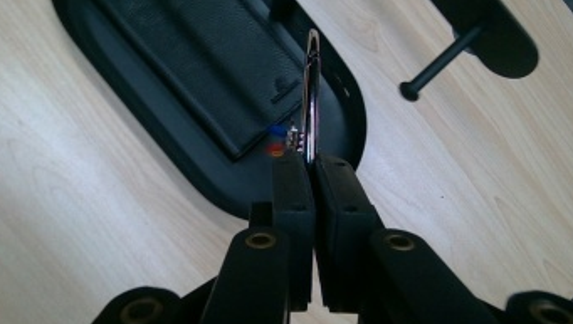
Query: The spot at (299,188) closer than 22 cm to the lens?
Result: Yes
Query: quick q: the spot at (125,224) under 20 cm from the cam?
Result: No
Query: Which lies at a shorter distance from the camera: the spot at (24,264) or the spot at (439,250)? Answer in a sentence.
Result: Of the spot at (439,250) and the spot at (24,264), the one nearer the lens is the spot at (24,264).
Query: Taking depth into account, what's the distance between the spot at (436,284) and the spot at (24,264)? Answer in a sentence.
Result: Going straight from the spot at (436,284) to the spot at (24,264) covers 33.2 cm.
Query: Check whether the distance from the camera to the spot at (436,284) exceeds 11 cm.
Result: No
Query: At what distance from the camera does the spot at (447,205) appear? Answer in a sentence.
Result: In this image, the depth of the spot at (447,205) is roughly 33.3 cm.
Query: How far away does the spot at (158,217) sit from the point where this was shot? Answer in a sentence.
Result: The camera sees the spot at (158,217) at a depth of 30.0 cm.
